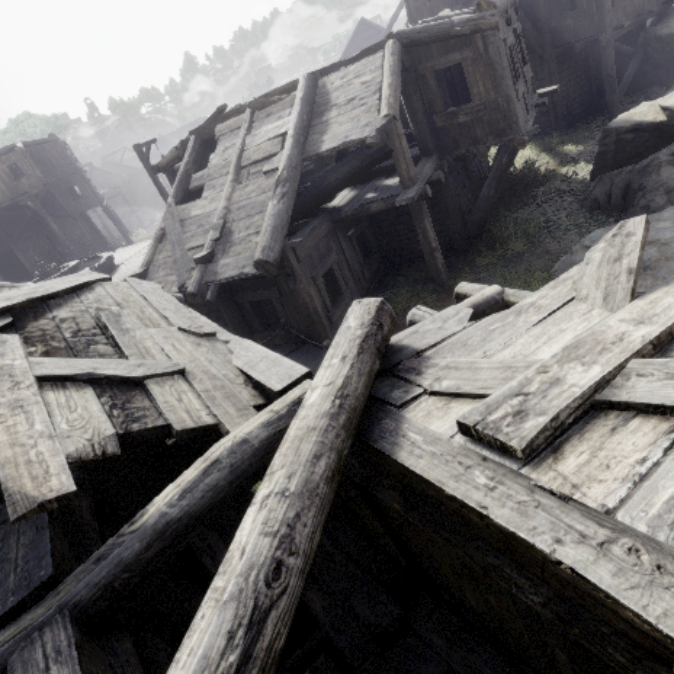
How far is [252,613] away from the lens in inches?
82.2

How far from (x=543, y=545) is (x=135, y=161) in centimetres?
7834

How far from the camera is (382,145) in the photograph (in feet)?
35.2

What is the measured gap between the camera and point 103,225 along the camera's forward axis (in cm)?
5269

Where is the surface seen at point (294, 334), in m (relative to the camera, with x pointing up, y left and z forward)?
(0.04, 1.07, 11.89)

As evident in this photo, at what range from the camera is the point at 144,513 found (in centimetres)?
340

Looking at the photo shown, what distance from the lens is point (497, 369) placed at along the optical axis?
3.37m

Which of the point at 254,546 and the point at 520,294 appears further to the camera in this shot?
the point at 520,294

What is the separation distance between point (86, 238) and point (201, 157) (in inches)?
1115

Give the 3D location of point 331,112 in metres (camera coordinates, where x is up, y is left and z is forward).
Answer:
(5.54, 0.10, 11.73)

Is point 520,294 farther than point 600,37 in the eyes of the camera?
No

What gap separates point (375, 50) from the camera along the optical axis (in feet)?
45.9

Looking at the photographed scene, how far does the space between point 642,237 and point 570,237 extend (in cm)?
846

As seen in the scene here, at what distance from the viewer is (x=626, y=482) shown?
2.24 m

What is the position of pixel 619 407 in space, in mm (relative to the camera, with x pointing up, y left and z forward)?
(-429, -1713, 2729)

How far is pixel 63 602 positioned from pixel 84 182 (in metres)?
41.3

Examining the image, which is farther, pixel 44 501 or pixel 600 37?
pixel 600 37

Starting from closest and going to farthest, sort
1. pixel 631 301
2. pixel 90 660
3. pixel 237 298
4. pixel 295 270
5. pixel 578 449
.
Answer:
pixel 578 449 < pixel 90 660 < pixel 631 301 < pixel 295 270 < pixel 237 298

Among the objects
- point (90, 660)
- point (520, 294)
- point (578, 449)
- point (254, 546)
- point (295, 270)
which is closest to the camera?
point (254, 546)

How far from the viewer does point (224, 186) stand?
1297 cm

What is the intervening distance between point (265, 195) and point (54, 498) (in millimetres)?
9710

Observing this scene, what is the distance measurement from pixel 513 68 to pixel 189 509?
13.5 meters

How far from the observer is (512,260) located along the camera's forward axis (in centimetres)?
1209
